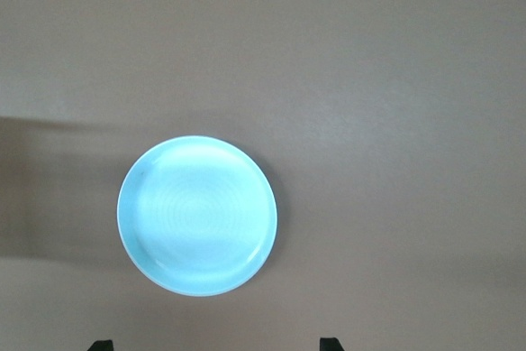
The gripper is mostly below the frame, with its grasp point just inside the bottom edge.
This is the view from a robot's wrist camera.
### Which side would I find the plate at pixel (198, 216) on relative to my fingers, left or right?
left

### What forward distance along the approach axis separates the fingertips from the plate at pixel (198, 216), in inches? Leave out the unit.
10.3

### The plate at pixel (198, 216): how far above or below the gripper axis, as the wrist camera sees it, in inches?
1.3 up

